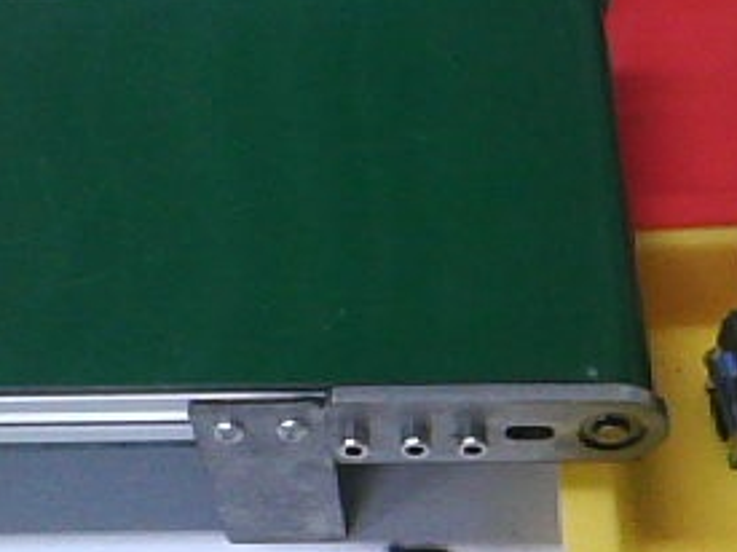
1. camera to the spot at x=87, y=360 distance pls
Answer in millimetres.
320 mm
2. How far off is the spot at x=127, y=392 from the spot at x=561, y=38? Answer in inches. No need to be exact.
6 in
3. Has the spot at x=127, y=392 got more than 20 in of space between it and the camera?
No
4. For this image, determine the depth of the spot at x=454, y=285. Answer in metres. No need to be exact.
0.33 m
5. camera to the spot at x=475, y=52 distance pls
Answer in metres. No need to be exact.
0.38 m
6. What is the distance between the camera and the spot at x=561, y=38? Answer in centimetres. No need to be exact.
38 cm
